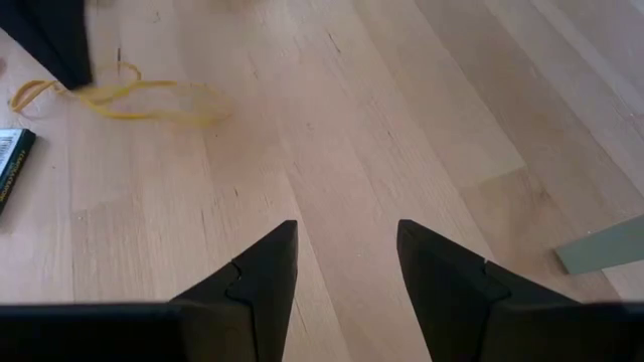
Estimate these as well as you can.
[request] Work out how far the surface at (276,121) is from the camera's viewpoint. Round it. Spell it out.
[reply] Twenty-three centimetres
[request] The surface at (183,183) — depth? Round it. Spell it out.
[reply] Twenty-one centimetres
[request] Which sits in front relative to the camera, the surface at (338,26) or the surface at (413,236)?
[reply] The surface at (413,236)
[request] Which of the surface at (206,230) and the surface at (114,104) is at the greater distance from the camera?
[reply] The surface at (114,104)
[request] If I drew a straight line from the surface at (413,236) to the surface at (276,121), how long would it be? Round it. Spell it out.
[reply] Sixteen centimetres
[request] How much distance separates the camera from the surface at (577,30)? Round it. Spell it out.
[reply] Twenty-four centimetres
